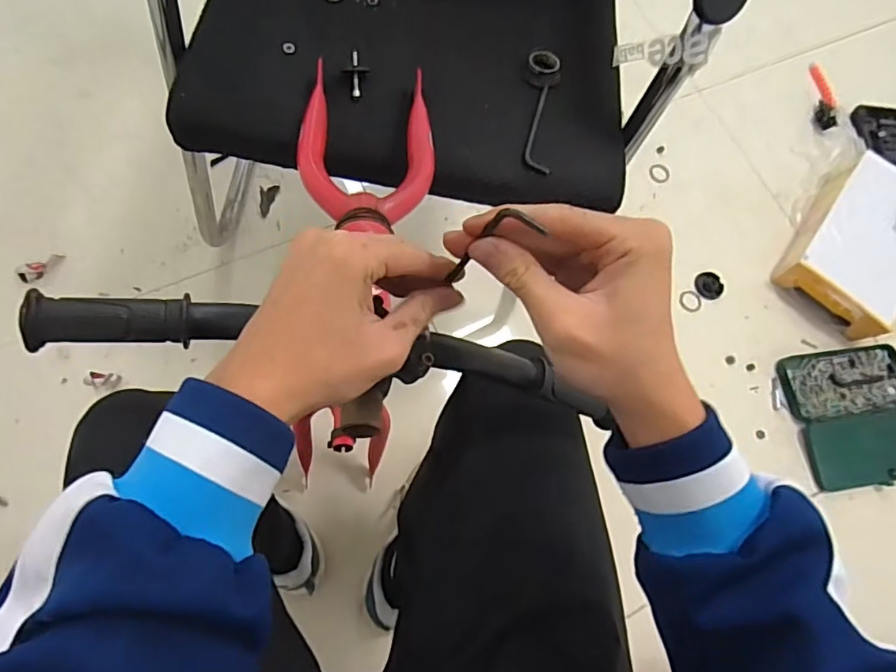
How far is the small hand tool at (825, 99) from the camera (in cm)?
128.9
